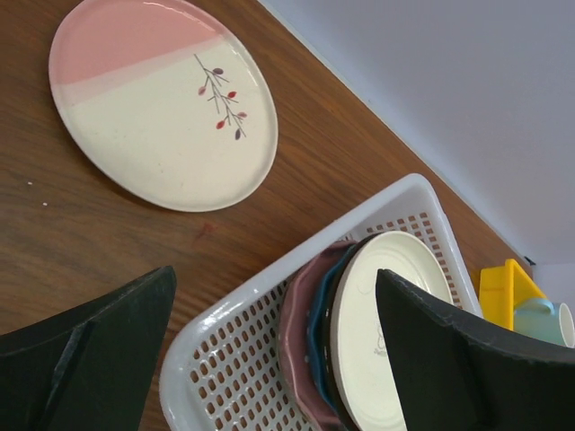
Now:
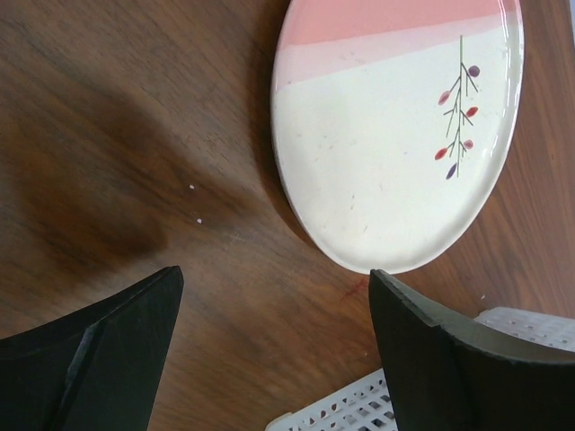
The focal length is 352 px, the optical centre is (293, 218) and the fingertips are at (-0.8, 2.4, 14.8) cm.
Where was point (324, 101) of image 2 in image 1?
[104, 110]
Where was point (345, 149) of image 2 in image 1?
[137, 135]
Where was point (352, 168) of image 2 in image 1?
[149, 146]
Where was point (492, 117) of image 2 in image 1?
[252, 94]
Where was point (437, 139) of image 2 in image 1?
[211, 116]
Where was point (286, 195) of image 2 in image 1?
[104, 173]
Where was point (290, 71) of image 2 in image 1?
[69, 99]
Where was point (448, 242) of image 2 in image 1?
[261, 179]
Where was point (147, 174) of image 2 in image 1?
out of view
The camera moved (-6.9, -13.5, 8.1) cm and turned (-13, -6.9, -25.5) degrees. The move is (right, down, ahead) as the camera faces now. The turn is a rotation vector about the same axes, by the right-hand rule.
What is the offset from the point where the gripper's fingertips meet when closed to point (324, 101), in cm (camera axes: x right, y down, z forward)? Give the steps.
In image 1: (104, 110)
Lens distortion: small
With the camera's turn undone = (104, 110) rotated by (13, 6.9, 25.5) degrees = (221, -46)
Parallax in y = -46 - 101 = -147 px
Pixels from centre = -46 - 218 = -264 px
Depth = (focal length × move down - pixels from centre × move ahead) / parallax = (352 × (-13.5) - (-264) × 8.1) / (-147) = (-4752 - (-2138.4)) / (-147) = -2613.6 / (-147) = 17.8 cm
Right of the camera = (x - centre x) × depth / focal length = (324 - 293) × 17.8 / 352 = 1.6 cm
Down from the camera = (y - centre y) × depth / focal length = (101 - 218) × 17.8 / 352 = -5.9 cm
Offset = (right, down, depth) - fingertips = (1.6, -5.9, 17.8) - (-0.8, 2.4, 14.8) = (2.4, -8.3, 3.0) cm
Between the fingers? no
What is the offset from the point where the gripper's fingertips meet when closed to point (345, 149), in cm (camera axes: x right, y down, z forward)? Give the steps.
In image 1: (137, 135)
Lens distortion: small
With the camera's turn undone = (137, 135) rotated by (13, 6.9, 25.5) degrees = (242, -4)
Parallax in y = -4 - 149 = -153 px
Pixels from centre = -4 - 218 = -222 px
Depth = (focal length × move down - pixels from centre × move ahead) / parallax = (352 × (-13.5) - (-222) × 8.1) / (-153) = (-4752 - (-1798.2)) / (-153) = -2953.8 / (-153) = 19.3 cm
Right of the camera = (x - centre x) × depth / focal length = (345 - 293) × 19.3 / 352 = 2.9 cm
Down from the camera = (y - centre y) × depth / focal length = (149 - 218) × 19.3 / 352 = -3.8 cm
Offset = (right, down, depth) - fingertips = (2.9, -3.8, 19.3) - (-0.8, 2.4, 14.8) = (3.7, -6.2, 4.5) cm
Between the fingers? no
